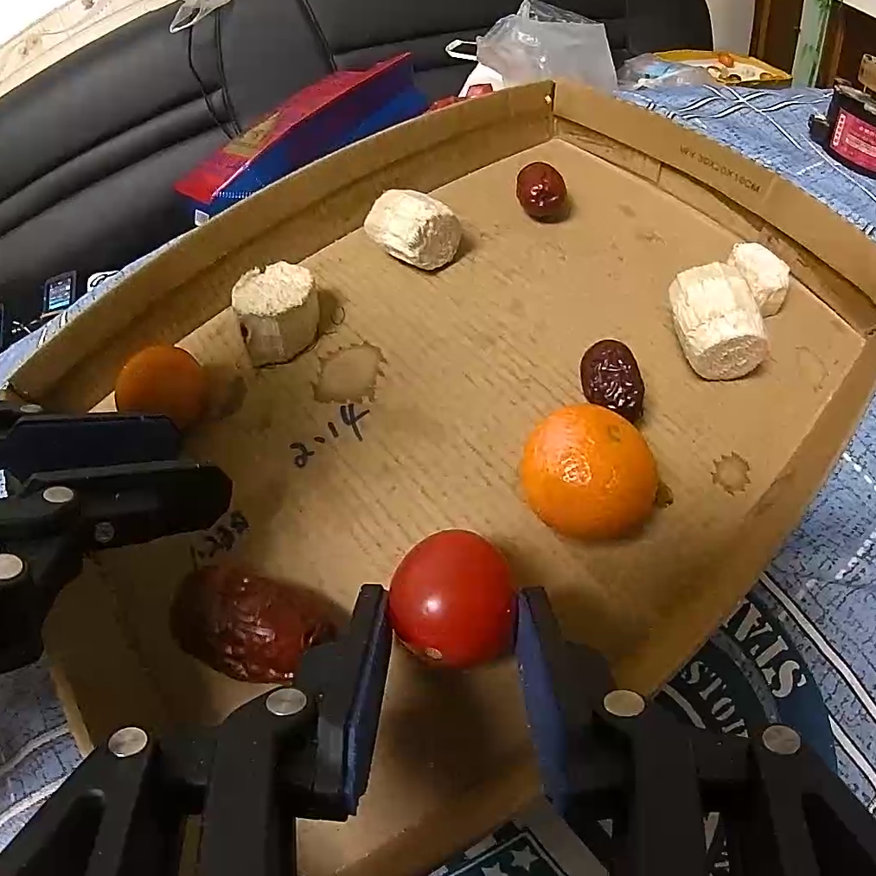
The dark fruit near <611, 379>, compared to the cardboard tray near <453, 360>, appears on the right side in the image.
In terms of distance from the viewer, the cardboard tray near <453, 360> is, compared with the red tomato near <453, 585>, farther.
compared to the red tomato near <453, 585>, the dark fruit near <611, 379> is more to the right in this shot.
